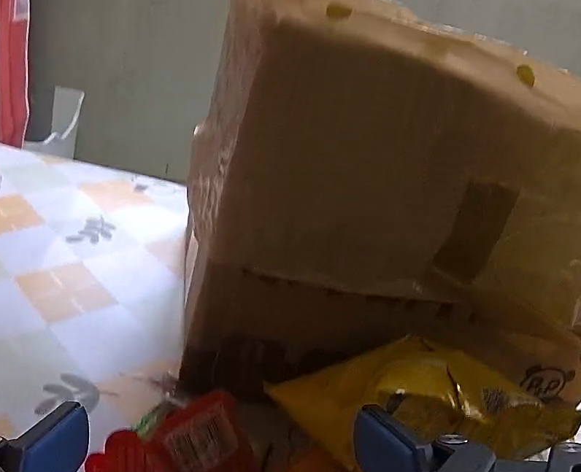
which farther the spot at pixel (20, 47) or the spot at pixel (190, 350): the spot at pixel (20, 47)
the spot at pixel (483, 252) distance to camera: 10.5 in
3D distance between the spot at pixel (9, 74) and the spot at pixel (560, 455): 31.0 in
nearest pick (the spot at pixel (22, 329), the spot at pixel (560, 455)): the spot at pixel (560, 455)
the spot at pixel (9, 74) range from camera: 26.7 in
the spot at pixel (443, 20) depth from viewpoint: 56.6 in
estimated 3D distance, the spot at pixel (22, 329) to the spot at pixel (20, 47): 21.6 in
